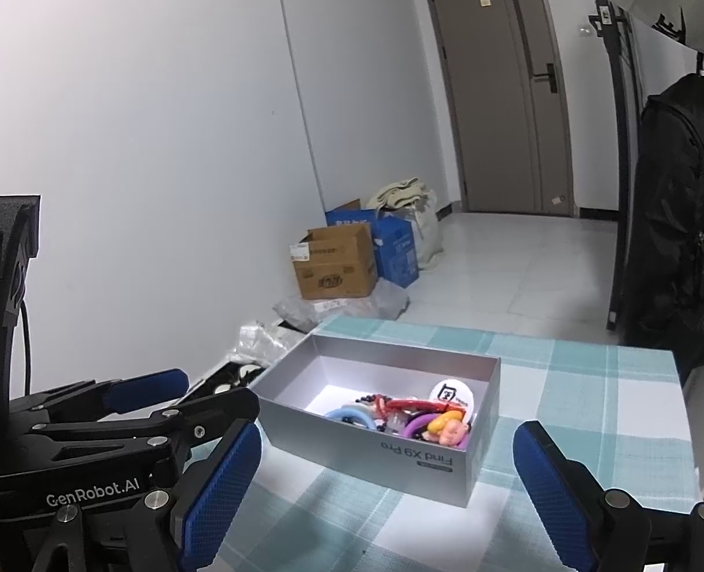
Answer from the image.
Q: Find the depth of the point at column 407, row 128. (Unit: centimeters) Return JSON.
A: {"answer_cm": 199.2}
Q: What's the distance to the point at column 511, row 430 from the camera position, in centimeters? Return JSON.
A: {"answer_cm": 24.9}
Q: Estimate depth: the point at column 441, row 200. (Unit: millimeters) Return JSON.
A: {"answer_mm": 2437}
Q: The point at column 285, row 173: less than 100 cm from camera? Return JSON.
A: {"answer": false}
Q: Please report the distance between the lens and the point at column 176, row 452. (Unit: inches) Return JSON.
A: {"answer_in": 3.7}
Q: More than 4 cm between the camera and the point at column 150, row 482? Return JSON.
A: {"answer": true}
